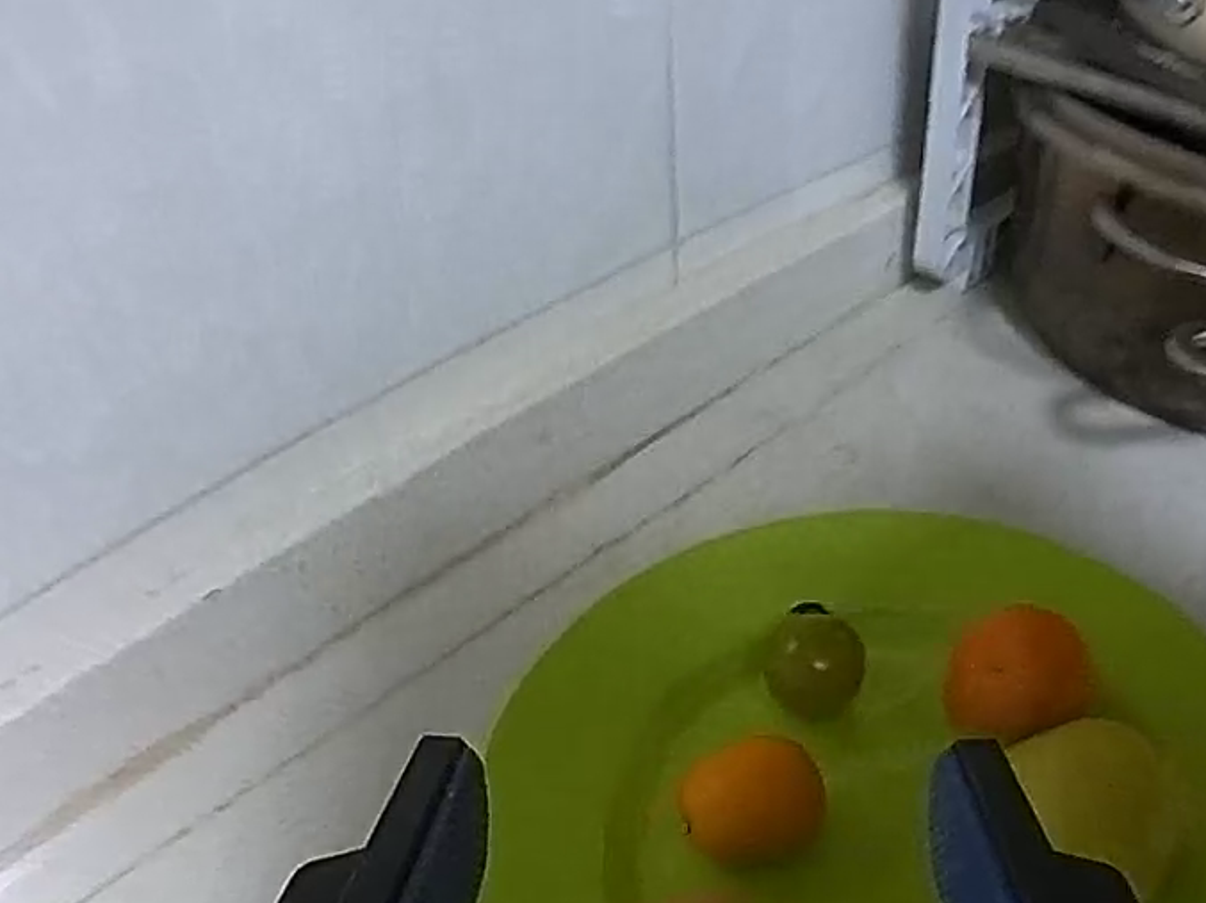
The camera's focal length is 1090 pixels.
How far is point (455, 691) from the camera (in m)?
0.314
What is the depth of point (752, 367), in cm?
42.9
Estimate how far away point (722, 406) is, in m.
0.419
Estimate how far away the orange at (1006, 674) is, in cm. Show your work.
True size ≈ 4.0 cm
Edges: (942, 696), (1086, 648)
Size in pixels = √((1086 - 942)² + (696 - 648)²) = 152 px
Depth = focal length · true size / size in pixels = 1090 · 4.0 / 152 = 28.7 cm
